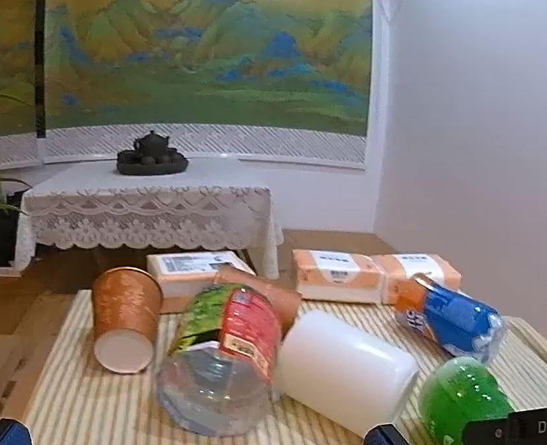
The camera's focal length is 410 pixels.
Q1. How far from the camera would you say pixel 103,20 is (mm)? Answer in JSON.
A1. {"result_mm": 1511}

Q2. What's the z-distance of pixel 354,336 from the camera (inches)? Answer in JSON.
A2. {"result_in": 11.6}

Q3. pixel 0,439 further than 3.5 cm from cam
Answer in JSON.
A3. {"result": true}

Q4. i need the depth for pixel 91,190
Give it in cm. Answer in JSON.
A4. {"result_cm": 104.5}

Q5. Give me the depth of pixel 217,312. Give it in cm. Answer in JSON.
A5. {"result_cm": 28.5}

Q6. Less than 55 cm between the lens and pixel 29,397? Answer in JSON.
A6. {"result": true}

